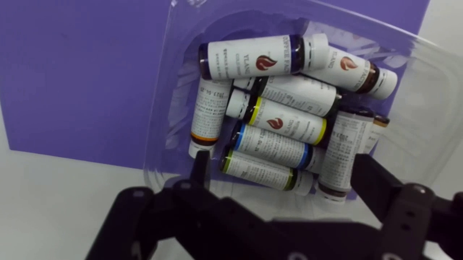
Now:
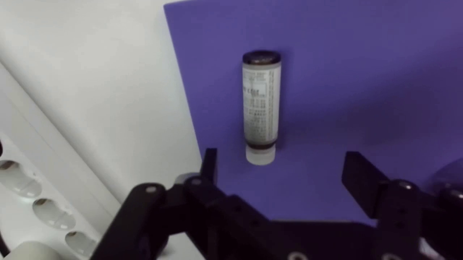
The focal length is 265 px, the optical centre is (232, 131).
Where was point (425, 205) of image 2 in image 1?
on the gripper
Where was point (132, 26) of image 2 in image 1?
out of view
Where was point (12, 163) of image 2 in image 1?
out of view
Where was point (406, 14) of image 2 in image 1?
out of view
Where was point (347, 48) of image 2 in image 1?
out of view
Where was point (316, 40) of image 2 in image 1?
out of view
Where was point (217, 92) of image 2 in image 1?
out of view
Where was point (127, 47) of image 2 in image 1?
out of view
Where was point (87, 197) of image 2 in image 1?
out of view
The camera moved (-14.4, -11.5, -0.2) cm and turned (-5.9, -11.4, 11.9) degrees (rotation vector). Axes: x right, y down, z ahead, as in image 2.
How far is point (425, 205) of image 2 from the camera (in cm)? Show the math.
Match in image 1: it moves with the camera, so can't triangulate
Depth ≈ 11.3 cm
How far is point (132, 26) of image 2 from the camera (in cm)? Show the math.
Match in image 1: out of view, so can't triangulate
Depth ≈ 18.0 cm
